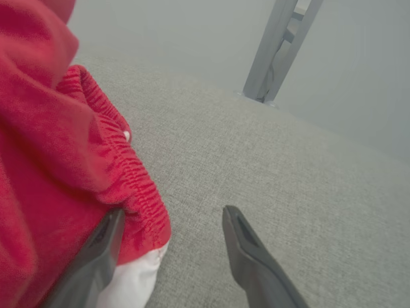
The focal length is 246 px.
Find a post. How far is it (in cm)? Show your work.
Pixel: (274, 47)
Opposite edges: (263, 34), (298, 50)
Apparent size = √((298 − 263)² + (50 − 34)²) = 38 px
True size ≈ 7.4 cm
Distance from the camera = focal length × true size / apparent size = 246 × 7.4 / 38 = 47.9 cm
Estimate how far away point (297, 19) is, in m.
0.433
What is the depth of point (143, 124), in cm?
19.7
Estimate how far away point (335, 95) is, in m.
0.469
